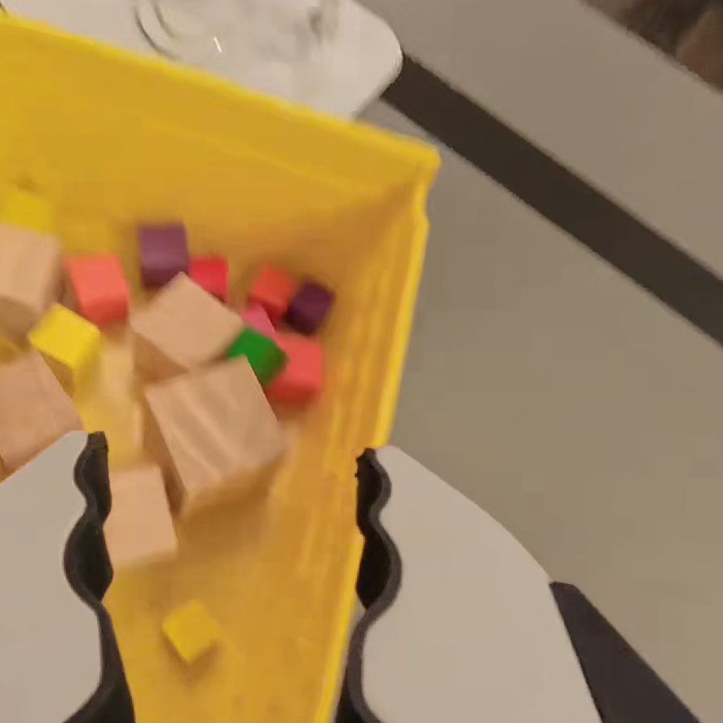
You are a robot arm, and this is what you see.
Verify: the dark strip at [653, 264] has smaller depth from the camera than the grey table at [594, 561]. Reply YES or NO.
Answer:
NO
Find the depth of the spot at [627, 78]. Report lengths in inches.
Answer:
21.7
The spot at [263, 711] or the spot at [15, 54]: which one is nearer the camera?
Answer:
spot at [263, 711]
Given the spot at [188, 311] and the spot at [380, 619], return the one farther from the camera.
Answer:
spot at [188, 311]
Q: distance between the grey table at [594, 561] and the dark strip at [653, 264], in inches?
Answer:
8.0
From the spot at [372, 121], how far is the spot at [380, 619], in inches?
Answer:
16.7
Between the spot at [188, 311] and the spot at [263, 711], what's the distance, in inches?
Answer:
7.3
Report the depth value at the spot at [372, 121]. Report lengths in inches.
Answer:
18.4
